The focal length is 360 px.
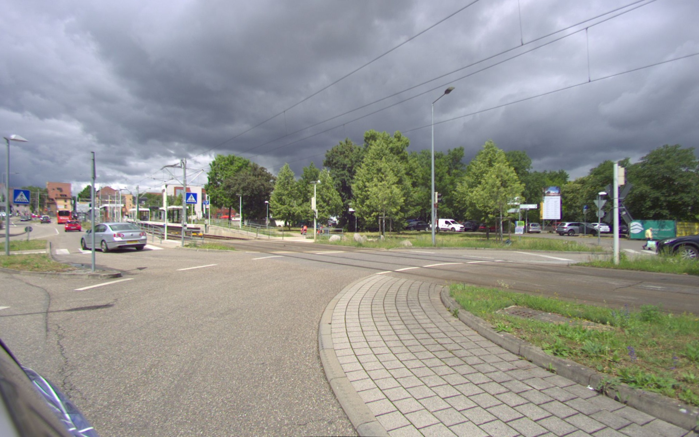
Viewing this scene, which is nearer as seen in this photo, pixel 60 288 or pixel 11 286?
pixel 60 288

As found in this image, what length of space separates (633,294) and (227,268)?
10.5 meters

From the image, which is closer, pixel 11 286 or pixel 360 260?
pixel 11 286

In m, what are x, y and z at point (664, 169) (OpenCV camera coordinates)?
(30.11, -4.40, 34.16)

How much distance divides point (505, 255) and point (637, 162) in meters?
30.6

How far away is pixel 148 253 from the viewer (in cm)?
1776

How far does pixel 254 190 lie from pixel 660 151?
4785cm

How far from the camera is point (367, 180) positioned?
110ft

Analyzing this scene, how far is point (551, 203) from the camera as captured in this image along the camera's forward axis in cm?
5016

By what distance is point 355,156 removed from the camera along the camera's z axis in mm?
46231

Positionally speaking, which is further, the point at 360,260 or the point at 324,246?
the point at 324,246

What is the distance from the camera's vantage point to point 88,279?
9.84 metres

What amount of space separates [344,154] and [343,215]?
7.82m

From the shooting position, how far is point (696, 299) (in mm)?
6564

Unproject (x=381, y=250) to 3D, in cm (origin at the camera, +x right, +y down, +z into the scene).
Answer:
(203, 171, 1965)

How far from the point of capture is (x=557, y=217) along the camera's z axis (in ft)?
164

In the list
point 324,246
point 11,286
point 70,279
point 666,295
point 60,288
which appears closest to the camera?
point 666,295

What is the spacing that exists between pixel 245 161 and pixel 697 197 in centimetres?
5886

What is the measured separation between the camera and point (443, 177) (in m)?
41.5

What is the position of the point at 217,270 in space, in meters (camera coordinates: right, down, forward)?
(-3.97, 1.60, 11.39)

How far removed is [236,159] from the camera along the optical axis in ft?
213

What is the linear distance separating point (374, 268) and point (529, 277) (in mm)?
4279

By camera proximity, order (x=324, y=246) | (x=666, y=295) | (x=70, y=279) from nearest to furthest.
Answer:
(x=666, y=295), (x=70, y=279), (x=324, y=246)
